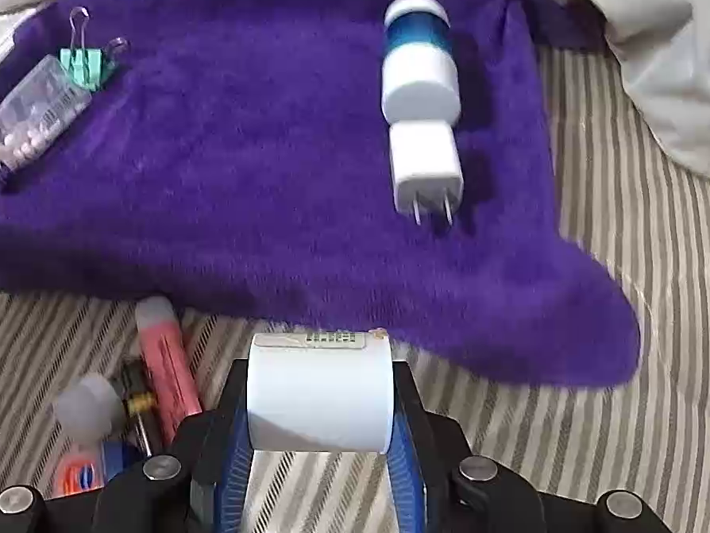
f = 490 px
Which is farther from the spot the photo was taken from, the purple towel @ x=224, y=178 or the pink tube?
purple towel

Tell me how wide the white roll @ x=321, y=389 is. Answer in millimeters.
31

Work out how far the purple towel @ x=224, y=178 is from the pink tube @ x=153, y=314. Answer in millimeters.
74

